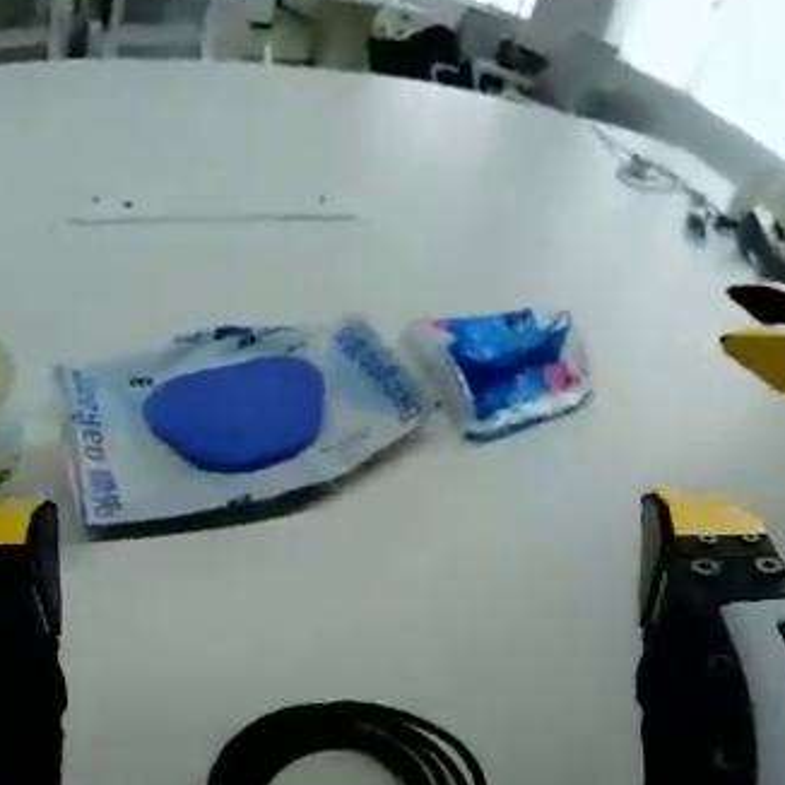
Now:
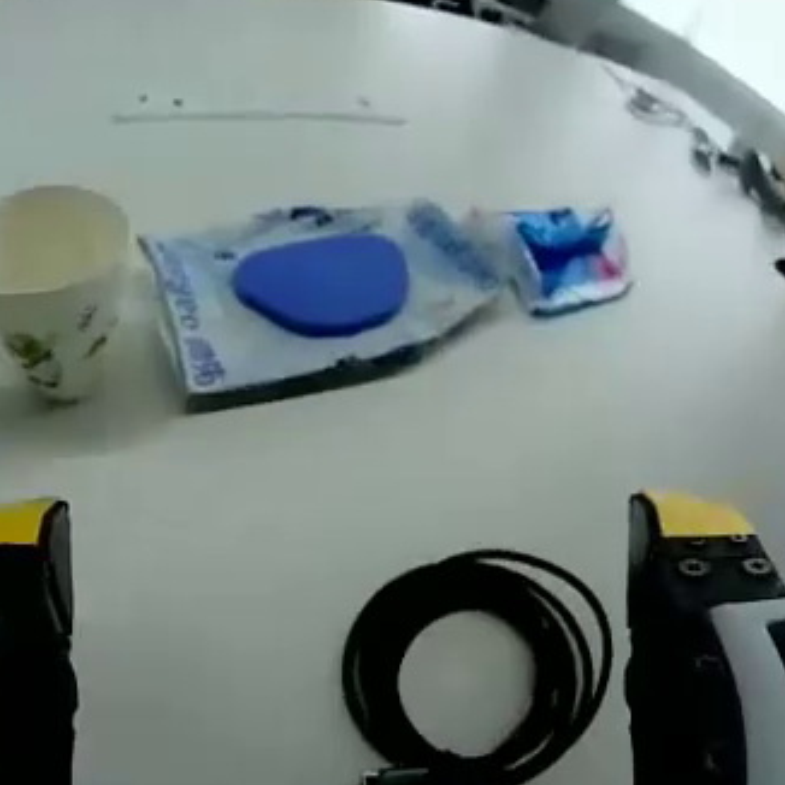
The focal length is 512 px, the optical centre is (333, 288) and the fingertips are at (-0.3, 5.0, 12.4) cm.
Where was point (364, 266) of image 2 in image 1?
[277, 395]
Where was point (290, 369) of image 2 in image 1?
[186, 506]
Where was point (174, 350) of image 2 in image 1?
[76, 482]
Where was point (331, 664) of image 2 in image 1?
out of view
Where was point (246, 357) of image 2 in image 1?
[147, 491]
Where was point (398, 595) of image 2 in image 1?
[263, 734]
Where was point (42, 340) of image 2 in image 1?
out of view
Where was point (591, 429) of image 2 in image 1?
[517, 563]
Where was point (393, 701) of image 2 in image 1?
out of view
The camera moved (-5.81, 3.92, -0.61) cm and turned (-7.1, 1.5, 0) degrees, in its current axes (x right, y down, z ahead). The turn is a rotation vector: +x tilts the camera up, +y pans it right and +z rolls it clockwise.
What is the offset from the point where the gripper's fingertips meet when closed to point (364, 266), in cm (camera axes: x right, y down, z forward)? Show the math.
In image 1: (277, 395)
Lens distortion: small
With the camera's turn undone = (277, 395) rotated by (7.1, -1.5, 0) degrees = (265, 330)
Parallax in x = 265 - 364 = -99 px
Pixels from centre = 265 - 333 = -68 px
Depth = (focal length · move right - pixels from centre · move ahead) / parallax = (512 · (-5.81) - (-68) · (-0.61)) / (-99) = (-2974.72 - 41.48) / (-99) = -3016.2 / (-99) = 30.5 cm
Right of the camera = (x - centre x) · depth / focal length = (364 - 333) · 30.5 / 512 = 1.8 cm
Down from the camera = (y - centre y) · depth / focal length = (266 - 288) · 30.5 / 512 = -1.3 cm
Offset = (right, down, depth) - fingertips = (1.8, -1.3, 30.5) - (-0.3, 5.0, 12.4) = (2.1, -6.3, 18.1) cm
If I closed now, would that point be between the fingertips? no
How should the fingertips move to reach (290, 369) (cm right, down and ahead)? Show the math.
In image 1: (186, 506)
Lens distortion: too large to triangulate
Depth by eye ≈ 24.5 cm
Right of the camera = (x - centre x) · depth / focal length = (290 - 333) · 24.5 / 512 = -2.1 cm
Down from the camera = (y - centre y) · depth / focal length = (369 - 288) · 24.5 / 512 = 3.9 cm
Offset = (right, down, depth) - fingertips = (-2.1, 3.9, 24.5) - (-0.3, 5.0, 12.4) = (-1.8, -1.1, 12.1) cm
If I closed now, would that point be between the fingertips? no
